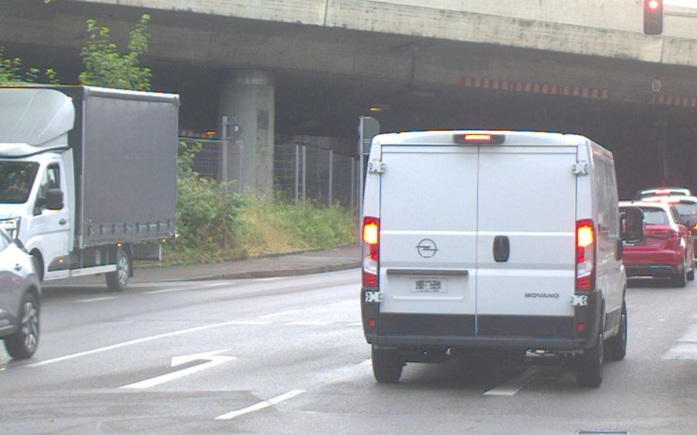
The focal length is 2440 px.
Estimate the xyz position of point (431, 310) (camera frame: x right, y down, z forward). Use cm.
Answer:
(70, 79, 2070)

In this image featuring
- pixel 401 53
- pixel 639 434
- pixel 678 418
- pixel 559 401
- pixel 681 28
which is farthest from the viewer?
pixel 401 53

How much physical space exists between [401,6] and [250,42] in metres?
4.16

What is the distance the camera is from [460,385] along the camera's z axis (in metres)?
21.9

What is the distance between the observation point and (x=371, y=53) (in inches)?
2677

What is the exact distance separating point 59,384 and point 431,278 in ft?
11.9

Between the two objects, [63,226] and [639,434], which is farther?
[63,226]

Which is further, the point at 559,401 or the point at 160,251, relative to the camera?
the point at 160,251

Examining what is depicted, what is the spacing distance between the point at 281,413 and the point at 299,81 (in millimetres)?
52817

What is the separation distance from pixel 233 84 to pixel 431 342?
178 ft

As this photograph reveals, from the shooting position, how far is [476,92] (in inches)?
2900

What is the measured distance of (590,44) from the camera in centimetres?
6980

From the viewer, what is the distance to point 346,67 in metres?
67.5

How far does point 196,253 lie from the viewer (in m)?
47.7

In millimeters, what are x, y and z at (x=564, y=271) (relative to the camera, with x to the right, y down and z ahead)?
(1811, 455, 20505)

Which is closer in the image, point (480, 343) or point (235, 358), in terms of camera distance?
point (480, 343)

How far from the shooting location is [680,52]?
236ft

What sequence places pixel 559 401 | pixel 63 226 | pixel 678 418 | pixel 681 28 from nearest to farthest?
pixel 678 418 → pixel 559 401 → pixel 63 226 → pixel 681 28

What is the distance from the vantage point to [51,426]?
1761 centimetres

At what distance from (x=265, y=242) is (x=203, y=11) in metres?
12.0

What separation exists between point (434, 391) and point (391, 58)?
47.7m

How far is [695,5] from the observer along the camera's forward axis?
72.4m

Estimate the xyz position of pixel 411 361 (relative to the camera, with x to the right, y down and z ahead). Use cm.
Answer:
(55, 125, 2132)
